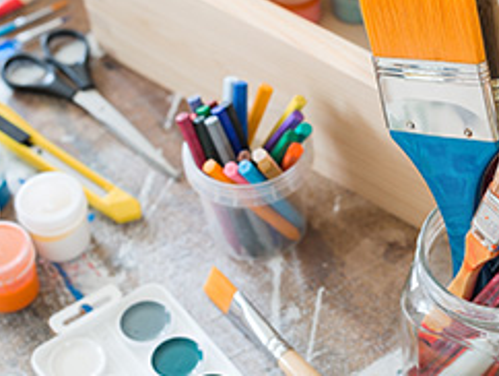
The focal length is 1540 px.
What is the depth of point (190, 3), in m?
0.851
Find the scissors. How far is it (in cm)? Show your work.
Pixel: (75, 87)
Edge pixels: (15, 54), (178, 172)
Apparent size = √((178 - 15)² + (172 - 54)²) = 201 px
Physical size ≈ 12.2 cm
Distance = focal length × physical size / apparent size = 1540 × 12.2 / 201 = 93.5 cm
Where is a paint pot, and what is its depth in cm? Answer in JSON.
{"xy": [3, 265], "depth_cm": 79.4}
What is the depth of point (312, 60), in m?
0.809
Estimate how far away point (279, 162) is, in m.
0.810
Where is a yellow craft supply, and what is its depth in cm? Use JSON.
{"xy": [54, 160], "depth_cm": 87.5}
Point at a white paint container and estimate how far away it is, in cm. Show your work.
Pixel: (54, 215)
Edge pixels: (40, 174), (71, 259)
Apparent size = √((71 - 40)² + (259 - 174)²) = 90 px
Physical size ≈ 4.8 cm
Distance = focal length × physical size / apparent size = 1540 × 4.8 / 90 = 82.1 cm
